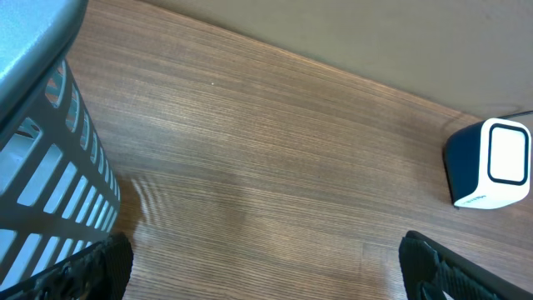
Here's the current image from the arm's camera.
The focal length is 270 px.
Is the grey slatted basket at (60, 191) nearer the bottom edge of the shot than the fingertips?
no
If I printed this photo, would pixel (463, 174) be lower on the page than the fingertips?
no
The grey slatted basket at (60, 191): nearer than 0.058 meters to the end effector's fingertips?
no
